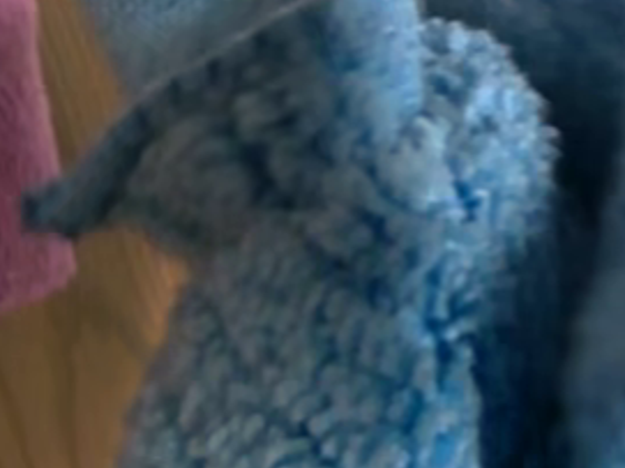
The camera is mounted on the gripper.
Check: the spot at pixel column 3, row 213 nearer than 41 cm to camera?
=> yes
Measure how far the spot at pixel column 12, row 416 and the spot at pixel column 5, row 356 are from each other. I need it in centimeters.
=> 2.3 cm
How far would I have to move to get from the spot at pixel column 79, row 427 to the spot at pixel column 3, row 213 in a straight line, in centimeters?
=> 15.7 cm
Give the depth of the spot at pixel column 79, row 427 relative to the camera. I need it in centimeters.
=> 33.7 cm
